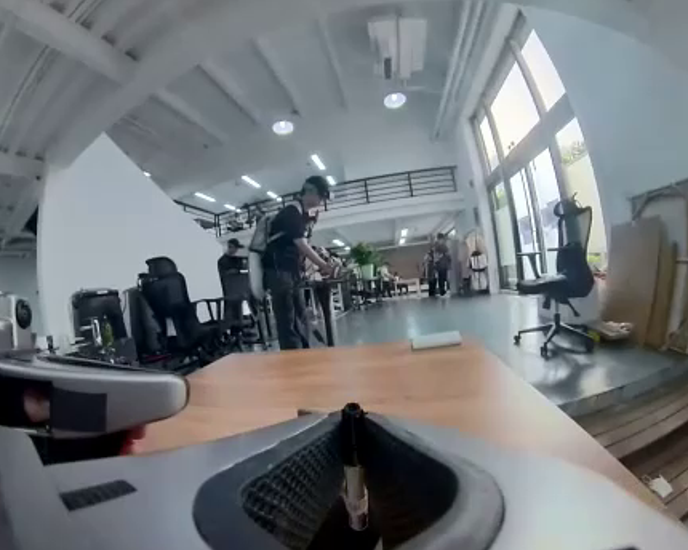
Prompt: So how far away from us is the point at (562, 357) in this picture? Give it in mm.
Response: 1246 mm

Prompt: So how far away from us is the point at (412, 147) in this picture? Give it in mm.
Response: 5874 mm

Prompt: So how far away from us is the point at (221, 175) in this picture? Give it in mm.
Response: 6449 mm

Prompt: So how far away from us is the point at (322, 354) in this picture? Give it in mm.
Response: 859 mm

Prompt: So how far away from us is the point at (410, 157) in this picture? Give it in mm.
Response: 5893 mm

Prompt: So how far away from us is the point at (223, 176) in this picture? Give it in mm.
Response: 6455 mm

